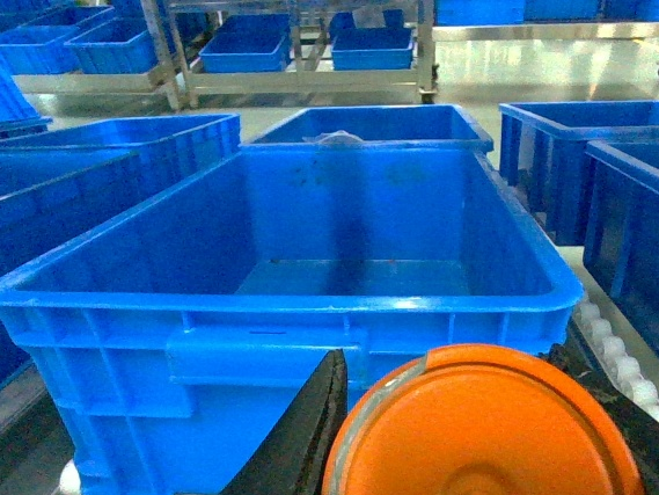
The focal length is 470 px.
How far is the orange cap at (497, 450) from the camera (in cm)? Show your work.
True span: about 4.2 cm
Edge pixels: (331, 450), (630, 450)
Apparent span = 630 - 331 = 299 px
Distance = focal length * true span / apparent span = 470 * 4.2 / 299 = 6.6 cm
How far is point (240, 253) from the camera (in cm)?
60.2
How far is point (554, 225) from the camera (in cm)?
70.7
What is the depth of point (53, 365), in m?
0.264
